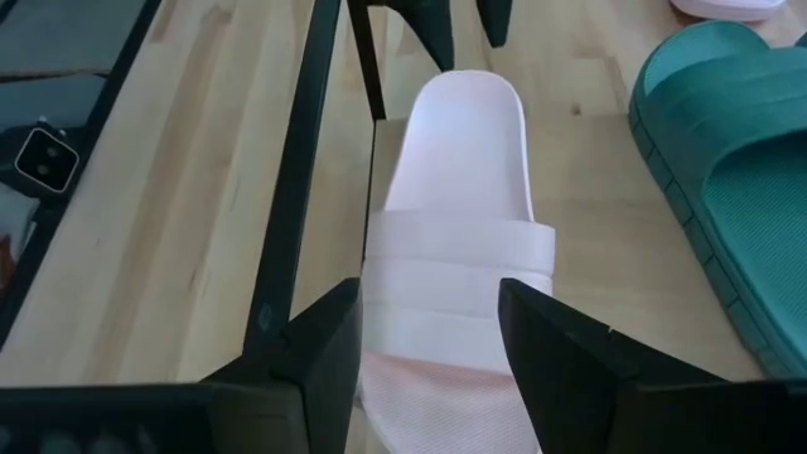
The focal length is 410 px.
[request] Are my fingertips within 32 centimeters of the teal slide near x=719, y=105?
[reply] Yes
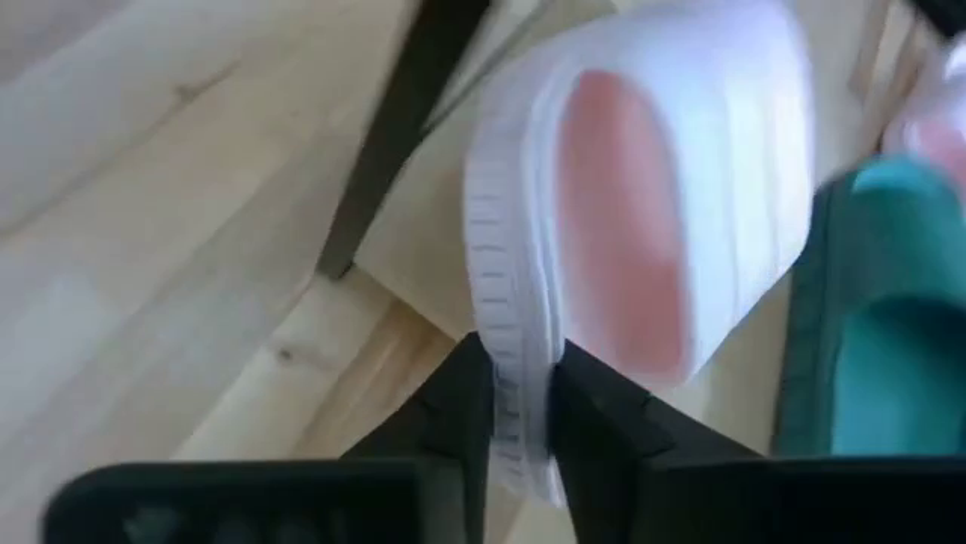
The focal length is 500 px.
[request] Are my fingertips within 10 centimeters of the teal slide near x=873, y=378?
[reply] No
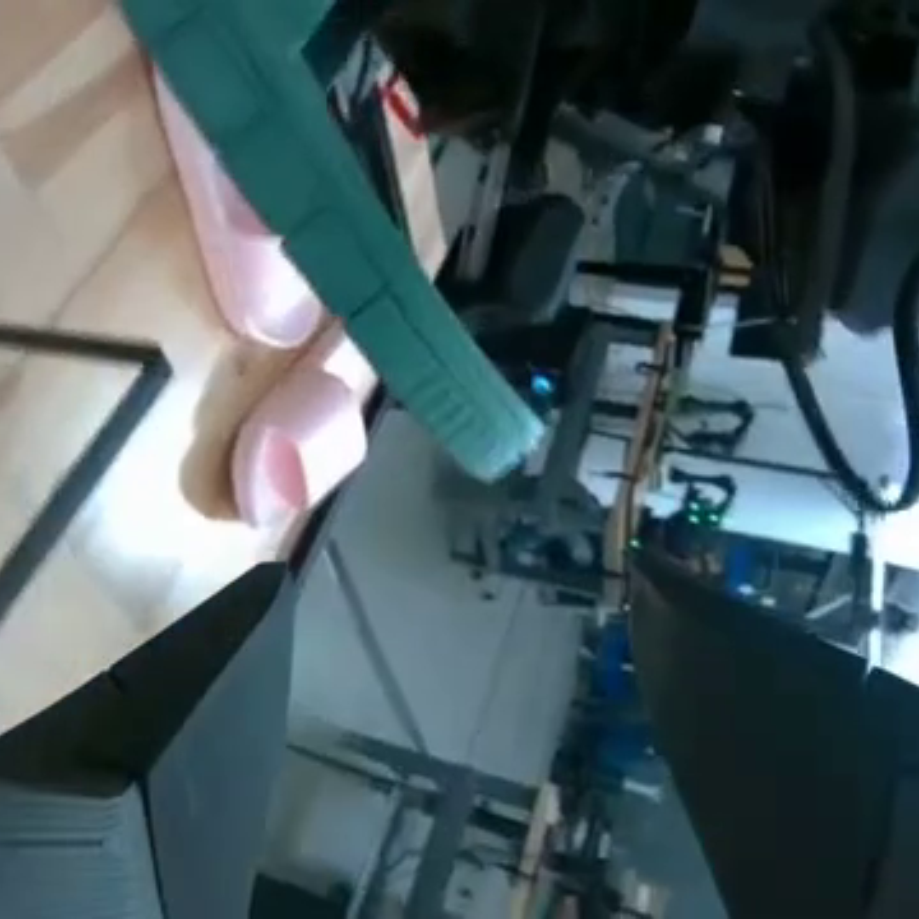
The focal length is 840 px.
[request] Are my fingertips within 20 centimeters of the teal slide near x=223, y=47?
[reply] Yes
